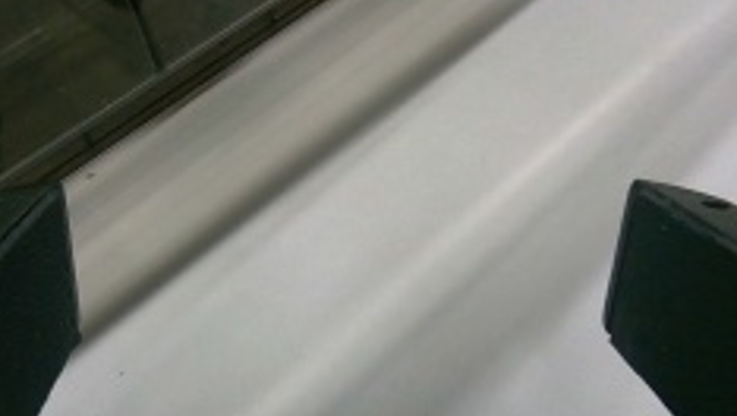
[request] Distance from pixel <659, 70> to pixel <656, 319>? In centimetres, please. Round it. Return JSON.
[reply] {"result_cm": 12}
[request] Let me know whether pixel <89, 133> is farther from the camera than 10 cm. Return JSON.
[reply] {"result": true}
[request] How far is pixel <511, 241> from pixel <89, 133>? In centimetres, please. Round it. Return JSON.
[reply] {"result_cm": 12}
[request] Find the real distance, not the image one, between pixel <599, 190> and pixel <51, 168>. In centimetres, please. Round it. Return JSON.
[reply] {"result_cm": 15}
